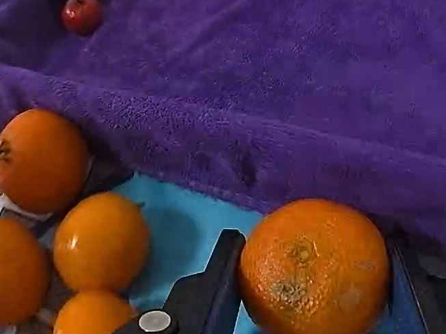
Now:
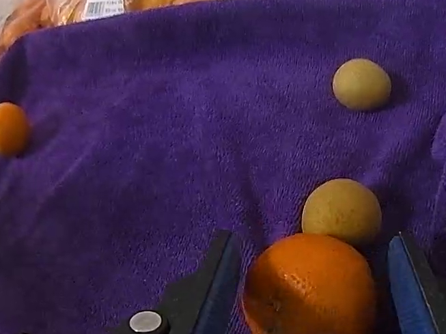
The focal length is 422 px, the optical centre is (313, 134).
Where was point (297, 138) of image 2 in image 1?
out of view
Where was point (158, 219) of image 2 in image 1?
[358, 46]
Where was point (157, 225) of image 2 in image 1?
[358, 50]
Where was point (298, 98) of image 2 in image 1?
out of view
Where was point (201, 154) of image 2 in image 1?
[388, 6]
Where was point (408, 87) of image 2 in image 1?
out of view
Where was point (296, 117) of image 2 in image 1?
out of view
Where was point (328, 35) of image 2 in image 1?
out of view
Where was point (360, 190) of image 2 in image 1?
out of view
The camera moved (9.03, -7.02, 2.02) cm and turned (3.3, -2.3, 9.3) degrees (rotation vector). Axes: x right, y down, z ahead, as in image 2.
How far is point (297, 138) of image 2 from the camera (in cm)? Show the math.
Match in image 1: out of view, so can't triangulate
Depth ≈ 18.6 cm
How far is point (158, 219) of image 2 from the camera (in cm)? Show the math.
Match in image 1: (358, 46)
Lens distortion: too large to triangulate
Depth ≈ 17.2 cm
